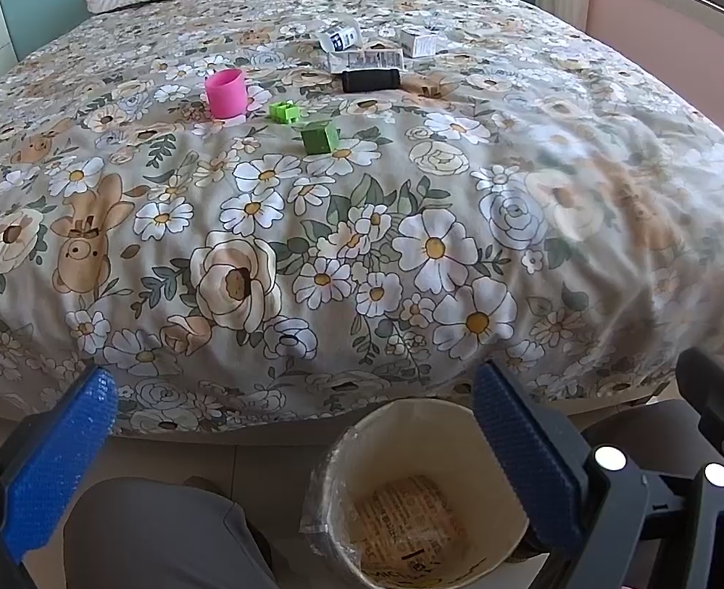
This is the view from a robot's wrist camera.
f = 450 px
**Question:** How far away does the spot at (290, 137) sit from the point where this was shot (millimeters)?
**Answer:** 504 mm

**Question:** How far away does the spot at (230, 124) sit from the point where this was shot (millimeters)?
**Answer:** 550 mm

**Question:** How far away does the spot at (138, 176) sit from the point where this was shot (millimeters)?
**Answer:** 453 mm

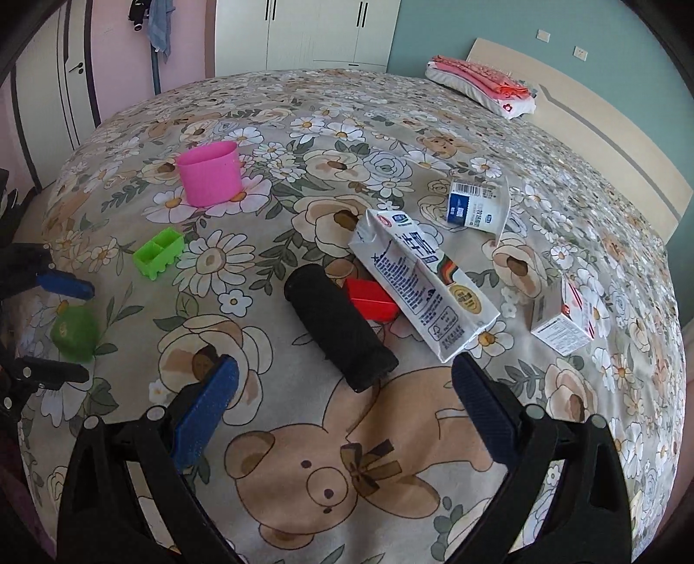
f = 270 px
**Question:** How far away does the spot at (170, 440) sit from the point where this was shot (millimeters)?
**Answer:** 58 mm

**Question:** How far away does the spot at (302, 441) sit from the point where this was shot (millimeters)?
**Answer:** 127 mm

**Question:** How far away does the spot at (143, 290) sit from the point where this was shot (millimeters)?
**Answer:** 167 mm

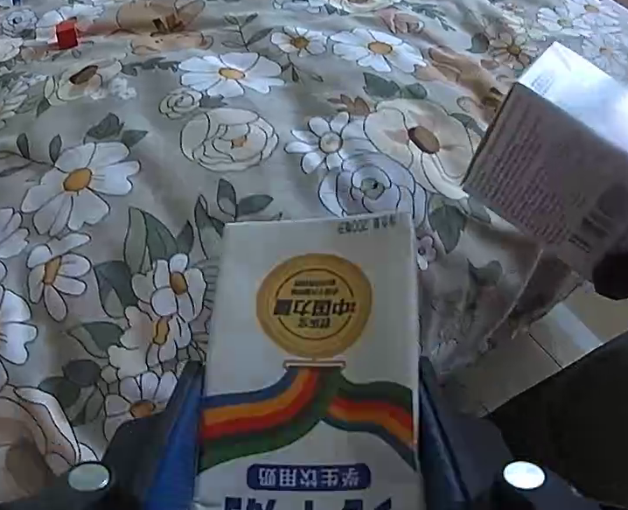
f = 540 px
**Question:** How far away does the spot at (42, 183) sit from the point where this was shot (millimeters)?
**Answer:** 328 mm

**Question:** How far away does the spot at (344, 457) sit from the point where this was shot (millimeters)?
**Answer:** 98 mm

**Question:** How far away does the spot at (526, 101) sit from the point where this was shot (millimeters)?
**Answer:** 146 mm

